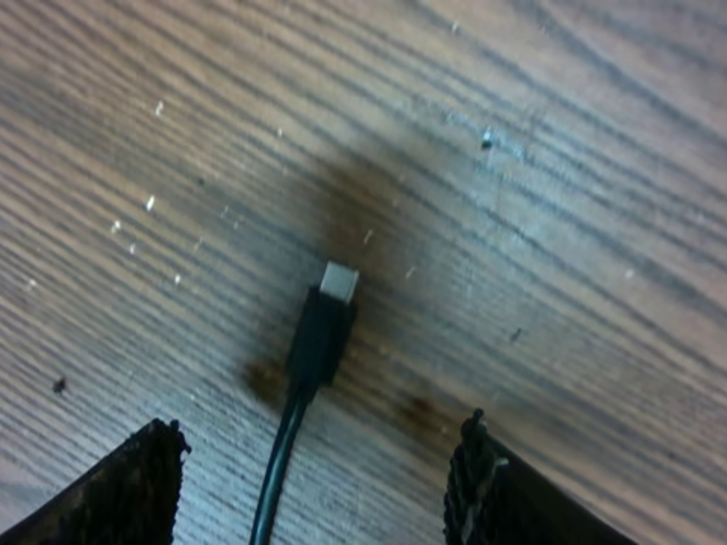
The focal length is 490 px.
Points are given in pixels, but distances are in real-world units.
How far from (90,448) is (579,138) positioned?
0.145 meters

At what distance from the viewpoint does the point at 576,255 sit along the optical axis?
0.391 feet

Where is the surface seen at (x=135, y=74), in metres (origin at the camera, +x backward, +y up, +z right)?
(-0.117, 0.049, -0.057)

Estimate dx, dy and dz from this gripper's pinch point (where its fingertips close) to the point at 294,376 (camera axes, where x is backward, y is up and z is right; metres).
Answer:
(-0.024, 0.009, -0.009)

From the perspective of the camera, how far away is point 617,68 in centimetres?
11.6

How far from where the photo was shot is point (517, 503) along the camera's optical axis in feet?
0.229

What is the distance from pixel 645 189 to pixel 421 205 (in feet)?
0.168

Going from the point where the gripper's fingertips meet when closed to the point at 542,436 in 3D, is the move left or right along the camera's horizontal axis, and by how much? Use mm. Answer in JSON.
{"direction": "right", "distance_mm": 51}

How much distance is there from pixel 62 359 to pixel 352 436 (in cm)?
7.8

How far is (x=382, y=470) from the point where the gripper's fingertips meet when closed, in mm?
35

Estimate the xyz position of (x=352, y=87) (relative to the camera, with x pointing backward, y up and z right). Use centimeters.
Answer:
(-11.7, 4.4, -0.3)

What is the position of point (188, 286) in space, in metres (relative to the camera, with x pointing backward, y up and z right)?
(-0.121, -0.004, -0.044)

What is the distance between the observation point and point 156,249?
0.395ft

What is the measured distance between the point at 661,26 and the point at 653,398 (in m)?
0.086

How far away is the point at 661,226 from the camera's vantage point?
0.118m

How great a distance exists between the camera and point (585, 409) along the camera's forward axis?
0.400 ft

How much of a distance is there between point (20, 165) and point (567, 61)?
0.448ft

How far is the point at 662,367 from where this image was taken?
0.396 feet

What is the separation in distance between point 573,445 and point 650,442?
1.8 cm

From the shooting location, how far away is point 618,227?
118 millimetres

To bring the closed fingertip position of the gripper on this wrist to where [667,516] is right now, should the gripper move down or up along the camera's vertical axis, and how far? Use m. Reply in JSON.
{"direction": "down", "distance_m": 0.025}

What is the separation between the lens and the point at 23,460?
0.126 metres
